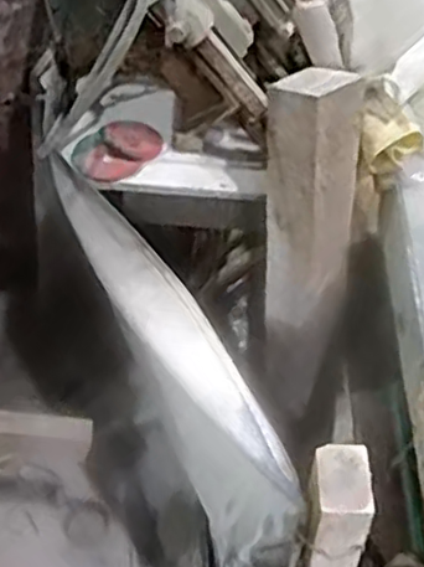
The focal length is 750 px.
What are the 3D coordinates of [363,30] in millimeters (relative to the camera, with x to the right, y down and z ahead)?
(168, -280, 920)

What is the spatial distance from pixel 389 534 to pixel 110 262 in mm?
499

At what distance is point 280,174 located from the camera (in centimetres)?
96.3

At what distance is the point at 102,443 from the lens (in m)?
1.473

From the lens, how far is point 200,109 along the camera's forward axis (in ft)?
3.575

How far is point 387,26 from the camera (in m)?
0.926

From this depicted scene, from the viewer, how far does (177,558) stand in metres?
1.238

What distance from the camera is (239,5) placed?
941 mm

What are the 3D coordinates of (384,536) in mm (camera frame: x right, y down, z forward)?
(219, 322, 932)

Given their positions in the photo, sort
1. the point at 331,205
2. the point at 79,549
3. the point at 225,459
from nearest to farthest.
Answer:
1. the point at 331,205
2. the point at 225,459
3. the point at 79,549

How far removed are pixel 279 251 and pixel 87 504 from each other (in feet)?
2.319

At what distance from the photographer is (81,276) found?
5.826 feet

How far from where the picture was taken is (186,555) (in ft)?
4.003

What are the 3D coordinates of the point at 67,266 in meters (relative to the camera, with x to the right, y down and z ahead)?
(-0.343, -0.038, 1.766)

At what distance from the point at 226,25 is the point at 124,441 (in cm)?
82.3

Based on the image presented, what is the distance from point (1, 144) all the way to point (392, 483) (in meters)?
0.973

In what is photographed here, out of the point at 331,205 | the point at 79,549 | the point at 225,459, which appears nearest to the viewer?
the point at 331,205

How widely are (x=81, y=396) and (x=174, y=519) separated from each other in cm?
52.4

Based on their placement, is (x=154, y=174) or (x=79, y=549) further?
(x=79, y=549)

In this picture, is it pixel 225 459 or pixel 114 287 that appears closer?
pixel 114 287

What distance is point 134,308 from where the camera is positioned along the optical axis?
95.1 centimetres

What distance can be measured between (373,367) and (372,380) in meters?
0.018

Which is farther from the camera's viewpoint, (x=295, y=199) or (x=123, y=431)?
(x=123, y=431)
